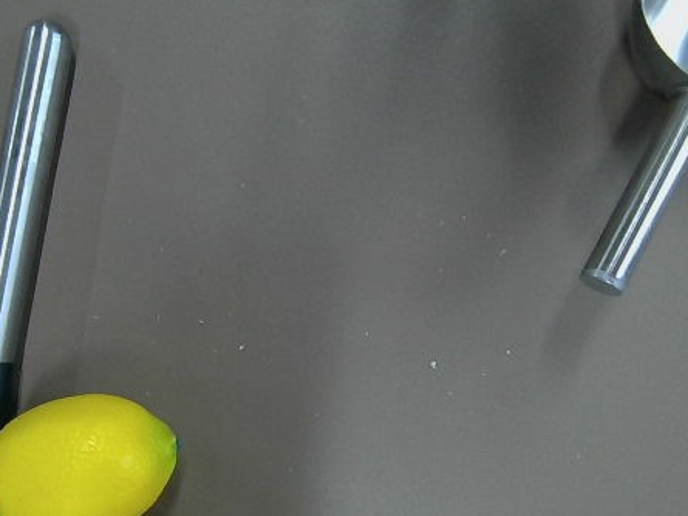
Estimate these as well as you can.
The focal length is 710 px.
[request] camera to the point at <582, 402> distance pls
[reply] about 0.354 m
[request] need distance the point at <681, 79> to the point at <62, 362>
[reply] about 0.323 m
[request] What depth would a depth sensor at the camera report for the point at <579, 152>?
[reply] about 0.361 m
[request] Less than 0.24 m between the lens and the point at <197, 471>? (Y/N)
[reply] N
[request] What's the distance to the point at <70, 396> from the camera position?
[reply] about 0.363 m
[request] Give the depth of the point at <62, 362> relative to the camera.
[reply] about 0.364 m
